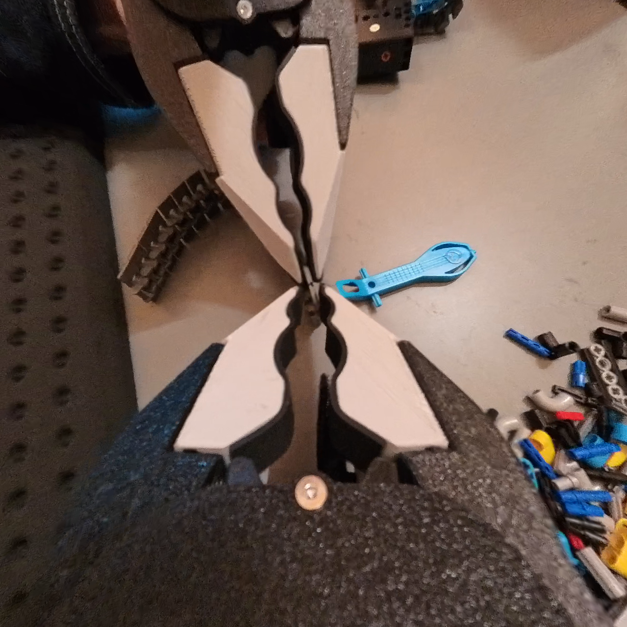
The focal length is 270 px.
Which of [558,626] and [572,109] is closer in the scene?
[558,626]

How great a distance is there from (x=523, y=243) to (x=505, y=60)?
0.626ft

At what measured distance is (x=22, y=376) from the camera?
0.153 m

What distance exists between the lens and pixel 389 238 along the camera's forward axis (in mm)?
196

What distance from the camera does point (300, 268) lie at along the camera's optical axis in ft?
0.486

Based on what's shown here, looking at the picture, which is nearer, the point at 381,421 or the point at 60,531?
the point at 381,421

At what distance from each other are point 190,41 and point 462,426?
16.6cm

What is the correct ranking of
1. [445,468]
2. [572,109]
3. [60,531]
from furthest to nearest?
[572,109] → [60,531] → [445,468]

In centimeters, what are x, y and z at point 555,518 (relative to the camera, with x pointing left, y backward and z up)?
(-11.6, -12.9, -9.8)

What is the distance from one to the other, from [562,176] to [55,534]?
37.9 centimetres

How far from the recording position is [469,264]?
0.178m

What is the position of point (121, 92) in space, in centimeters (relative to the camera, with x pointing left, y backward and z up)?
(14.7, -21.3, 16.9)

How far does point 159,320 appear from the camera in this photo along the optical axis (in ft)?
0.600

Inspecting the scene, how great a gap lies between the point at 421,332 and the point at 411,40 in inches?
8.96

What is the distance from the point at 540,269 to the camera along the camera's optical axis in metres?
0.183

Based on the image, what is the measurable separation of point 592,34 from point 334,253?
12.92 inches

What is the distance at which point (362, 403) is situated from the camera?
0.073 m

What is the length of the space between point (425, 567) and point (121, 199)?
274mm

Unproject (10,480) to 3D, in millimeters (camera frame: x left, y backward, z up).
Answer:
(150, -136, -83)

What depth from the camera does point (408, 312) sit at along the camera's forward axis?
6.99 inches

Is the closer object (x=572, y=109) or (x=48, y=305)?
(x=48, y=305)

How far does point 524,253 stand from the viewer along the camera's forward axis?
0.187 m

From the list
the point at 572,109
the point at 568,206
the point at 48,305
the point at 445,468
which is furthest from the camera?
the point at 572,109
